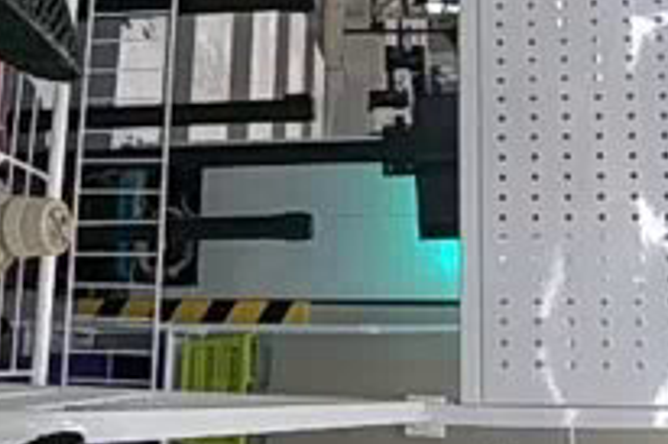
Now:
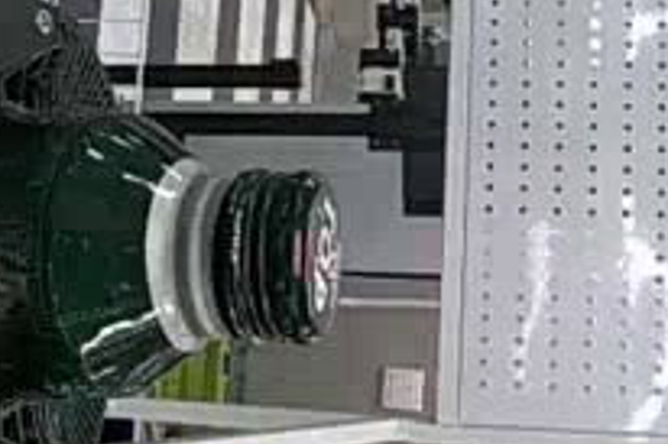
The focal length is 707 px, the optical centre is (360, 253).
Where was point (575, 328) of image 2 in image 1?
[591, 308]
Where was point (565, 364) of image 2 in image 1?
[584, 343]
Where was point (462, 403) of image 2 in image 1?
[485, 384]
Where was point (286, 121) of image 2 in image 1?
[300, 150]
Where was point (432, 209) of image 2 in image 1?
[447, 231]
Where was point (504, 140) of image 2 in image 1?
[514, 134]
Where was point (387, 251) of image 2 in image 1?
[405, 277]
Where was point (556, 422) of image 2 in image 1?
[577, 399]
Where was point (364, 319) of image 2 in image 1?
[388, 345]
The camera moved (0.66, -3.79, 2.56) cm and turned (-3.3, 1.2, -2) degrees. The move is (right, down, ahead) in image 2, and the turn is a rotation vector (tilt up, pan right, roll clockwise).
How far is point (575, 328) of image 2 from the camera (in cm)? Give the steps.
Same point in image 1: (591, 308)
Lens distortion: small
With the camera's turn undone = (591, 308) rotated by (3.3, -1.2, 2) degrees = (573, 275)
Parallax in y = 275 − 328 = -53 px
Pixels from centre = 275 − 253 = 22 px
Depth = (focal length × move down − pixels from centre × move ahead) ÷ parallax = (707 × (-3.79) − 22 × 2.56) ÷ (-53) = (-2679.53 − 56.32) ÷ (-53) = -2735.85 ÷ (-53) = 51.6 cm
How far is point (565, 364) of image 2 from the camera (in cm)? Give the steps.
Same point in image 1: (584, 343)
Lens distortion: small
With the camera's turn undone = (584, 343) rotated by (3.3, -1.2, 2) degrees = (564, 309)
Parallax in y = 309 − 364 = -55 px
Pixels from centre = 309 − 253 = 56 px
Depth = (focal length × move down − pixels from centre × move ahead) ÷ parallax = (707 × (-3.79) − 56 × 2.56) ÷ (-55) = (-2679.53 − 143.36) ÷ (-55) = -2822.89 ÷ (-55) = 51.3 cm
